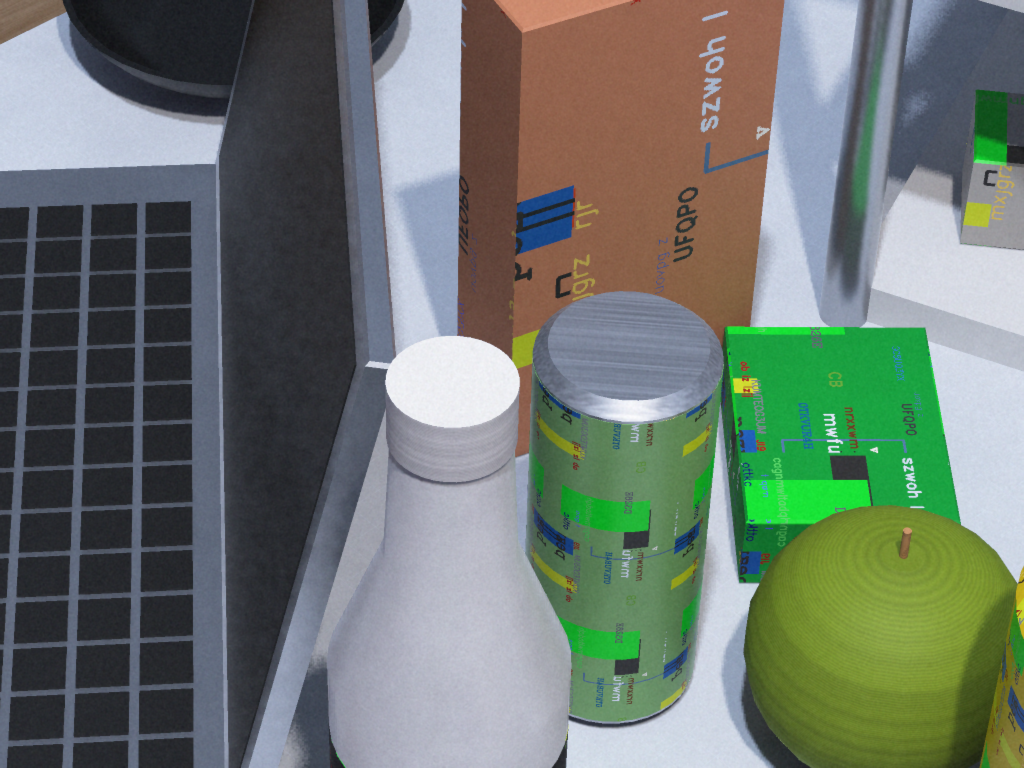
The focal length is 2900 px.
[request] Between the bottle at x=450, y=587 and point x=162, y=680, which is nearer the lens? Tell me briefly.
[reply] The bottle at x=450, y=587.
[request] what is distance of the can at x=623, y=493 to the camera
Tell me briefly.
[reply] Looks like 805 mm.
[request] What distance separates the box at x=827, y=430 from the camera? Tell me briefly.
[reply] That's 932 mm.
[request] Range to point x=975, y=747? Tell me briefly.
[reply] 827 mm.
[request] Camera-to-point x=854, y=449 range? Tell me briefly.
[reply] Its depth is about 926 mm.
